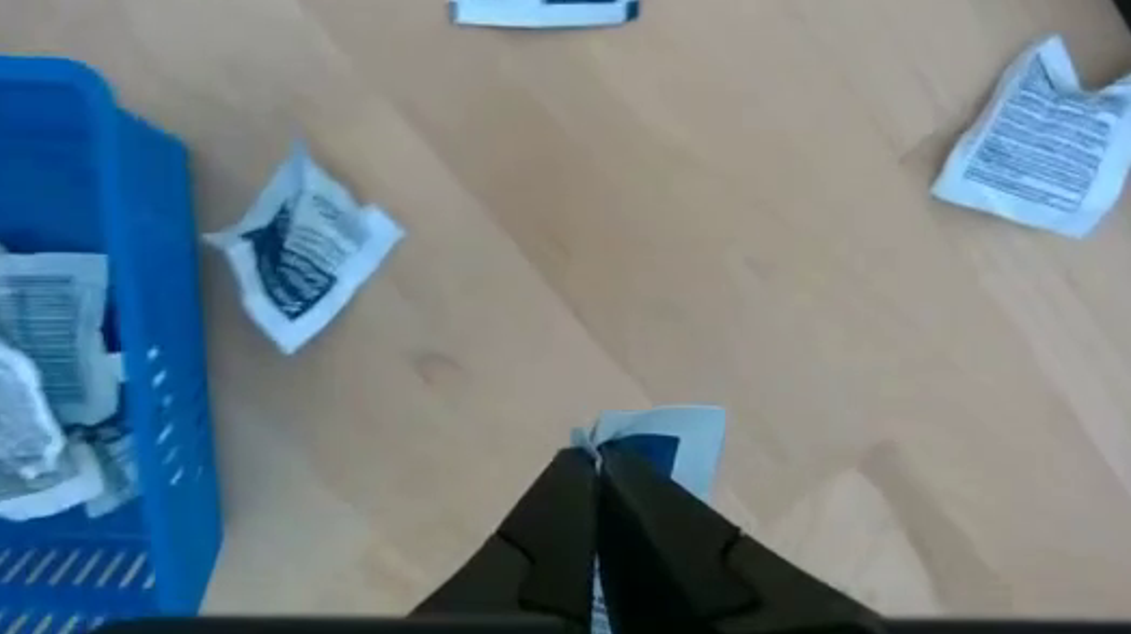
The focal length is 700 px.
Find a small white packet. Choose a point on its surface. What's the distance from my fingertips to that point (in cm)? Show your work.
Where the fingertips would meet: at (588, 471), depth ≈ 10.9 cm
Small white packet: at (1039, 167), depth ≈ 18.4 cm
Forward = object depth - fingertip depth = 18.4 - 10.9 = 7.5 cm
Right of the fingertips ≈ 12.8 cm
Down from the fingertips ≈ -6.8 cm
Total distance = √(forward² + right² + down²) = √(7.5² + 12.8² + (-6.8)²) = 16.3 cm
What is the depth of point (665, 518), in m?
0.08
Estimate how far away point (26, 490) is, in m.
0.20
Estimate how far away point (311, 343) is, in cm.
20.6
